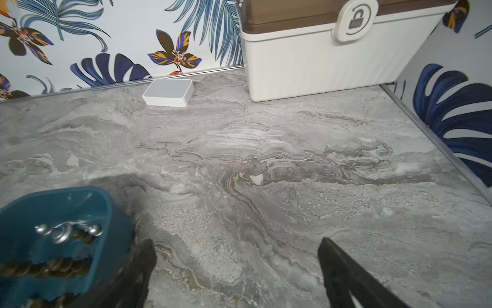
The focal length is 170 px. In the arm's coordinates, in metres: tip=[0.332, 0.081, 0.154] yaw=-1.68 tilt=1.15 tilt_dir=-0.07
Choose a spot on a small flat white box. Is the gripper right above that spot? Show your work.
Small flat white box: pixel (169, 91)
Spot straight below the gripper: (249, 276)
Error right in the picture: about -0.175 m
Error up in the picture: about 0.331 m
Picture right, in the arm's axes = (cos(yaw), sin(yaw)) = (cos(-1.68), sin(-1.68)) = (-0.109, -0.994)
Picture up, in the arm's axes = (-sin(yaw), cos(yaw)) = (0.994, -0.109)
Move = error right * picture right + error up * picture up = -0.175 * (-0.109, -0.994) + 0.331 * (0.994, -0.109) = (0.348, 0.138) m
New position = tip + move = (0.332, 0.081) + (0.348, 0.138) = (0.680, 0.219) m
Length of the move = sqrt(0.348^2 + 0.138^2) = 0.374 m
Lined up (within 0.02 m)? 0.374 >= 0.02, so no
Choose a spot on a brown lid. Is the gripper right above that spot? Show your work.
Brown lid: pixel (292, 14)
Spot straight below the gripper: (249, 276)
Error right in the picture: about 0.079 m
Error up in the picture: about 0.289 m
Picture right, in the arm's axes = (cos(yaw), sin(yaw)) = (cos(-1.68), sin(-1.68)) = (-0.109, -0.994)
Picture up, in the arm's axes = (-sin(yaw), cos(yaw)) = (0.994, -0.109)
Move = error right * picture right + error up * picture up = 0.079 * (-0.109, -0.994) + 0.289 * (0.994, -0.109) = (0.279, -0.110) m
New position = tip + move = (0.332, 0.081) + (0.279, -0.110) = (0.611, -0.029) m
Length of the move = sqrt(0.279^2 + (-0.110)^2) = 0.300 m
Lined up (within 0.02 m)? 0.300 >= 0.02, so no
